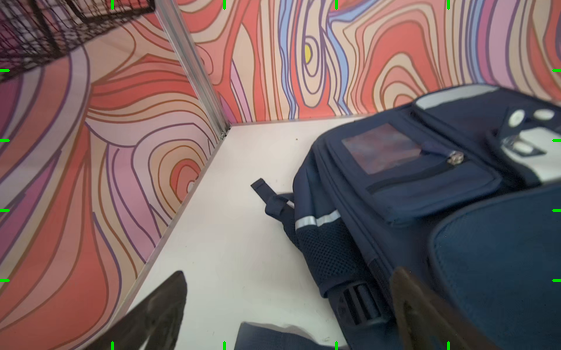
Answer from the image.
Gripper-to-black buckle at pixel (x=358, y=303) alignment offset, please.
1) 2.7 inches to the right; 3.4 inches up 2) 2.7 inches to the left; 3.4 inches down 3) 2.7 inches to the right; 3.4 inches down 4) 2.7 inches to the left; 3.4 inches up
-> 3
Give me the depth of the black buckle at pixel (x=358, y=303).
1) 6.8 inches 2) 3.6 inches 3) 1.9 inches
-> 1
